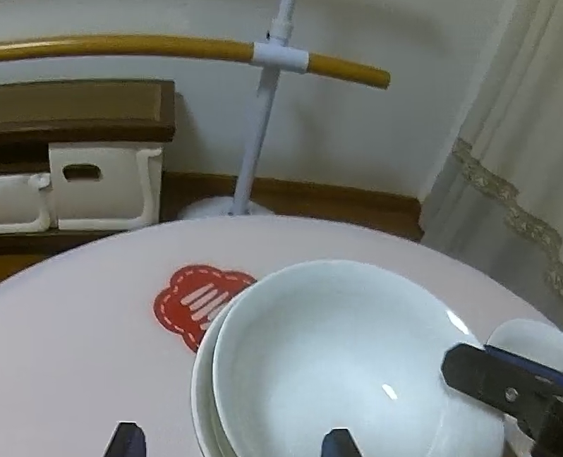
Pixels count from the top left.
[request] Is the distance from the camera to point column 110, row 275 smaller than the distance from the camera to point column 415, row 97? Return a boolean.
[reply] true
[request] What's the camera depth reading for point column 514, row 145? Roughly is fine.
[reply] 112 cm
[request] Along the viewing direction, how far away is point column 37, row 74? Roughly is fine.
[reply] 110 cm
